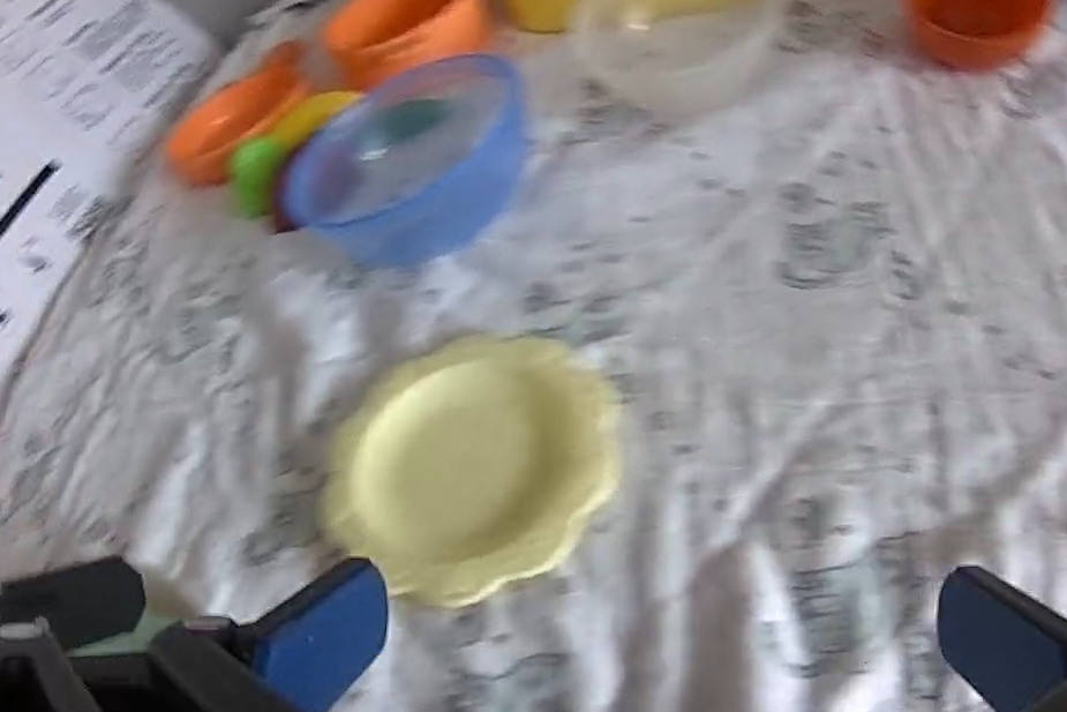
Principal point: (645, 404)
(1) With the camera at the origin and axes x right, y down, z forward, what are the coordinates of the small orange cup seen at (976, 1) in cm?
Solution: 14.0, -16.2, 33.9
